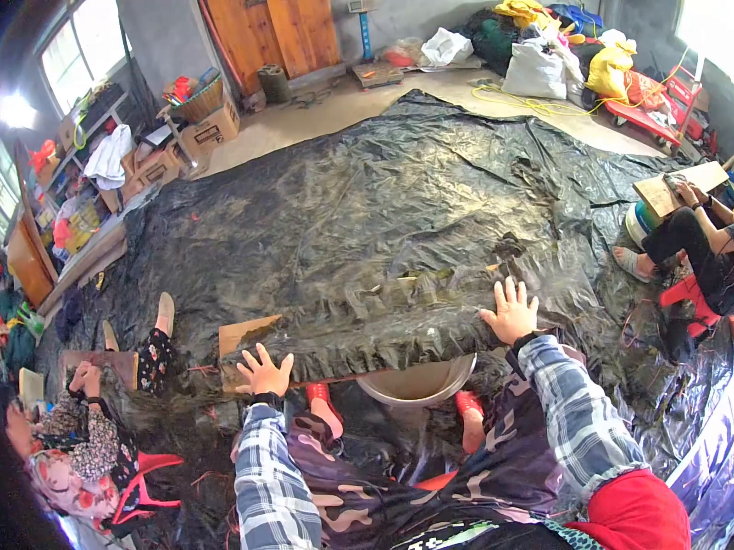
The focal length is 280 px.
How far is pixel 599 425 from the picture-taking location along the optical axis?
0.711 feet

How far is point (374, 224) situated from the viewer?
1.195 metres

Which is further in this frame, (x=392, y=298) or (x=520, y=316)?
(x=392, y=298)

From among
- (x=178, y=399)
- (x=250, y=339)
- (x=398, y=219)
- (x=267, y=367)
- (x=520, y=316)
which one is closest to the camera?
(x=520, y=316)

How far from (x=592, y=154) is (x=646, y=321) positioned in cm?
112.1

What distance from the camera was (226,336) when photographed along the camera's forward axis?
0.605 meters

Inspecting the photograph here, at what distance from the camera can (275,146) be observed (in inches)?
64.02

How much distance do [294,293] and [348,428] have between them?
0.533 metres

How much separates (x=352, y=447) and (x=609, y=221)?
1535 mm

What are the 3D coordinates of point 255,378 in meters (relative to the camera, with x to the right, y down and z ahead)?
(-0.228, 0.204, 0.507)

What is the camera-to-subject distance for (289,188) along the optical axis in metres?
1.375

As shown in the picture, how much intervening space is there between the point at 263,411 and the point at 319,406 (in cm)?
43.0

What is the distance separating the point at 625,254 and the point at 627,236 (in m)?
0.203

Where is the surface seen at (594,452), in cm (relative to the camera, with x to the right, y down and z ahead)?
(25.3, 21.2, 19.5)

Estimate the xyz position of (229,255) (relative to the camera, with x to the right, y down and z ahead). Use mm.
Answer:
(-651, -87, 1218)

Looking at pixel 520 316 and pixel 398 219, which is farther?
pixel 398 219

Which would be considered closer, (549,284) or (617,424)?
(617,424)

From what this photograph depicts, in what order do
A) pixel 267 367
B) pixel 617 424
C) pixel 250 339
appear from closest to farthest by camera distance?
pixel 617 424, pixel 267 367, pixel 250 339

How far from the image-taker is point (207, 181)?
1.594 metres

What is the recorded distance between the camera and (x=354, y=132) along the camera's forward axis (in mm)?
1540

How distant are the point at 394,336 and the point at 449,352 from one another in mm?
116

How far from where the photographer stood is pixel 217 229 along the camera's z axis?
1341 millimetres

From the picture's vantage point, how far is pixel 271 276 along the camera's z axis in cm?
113.2
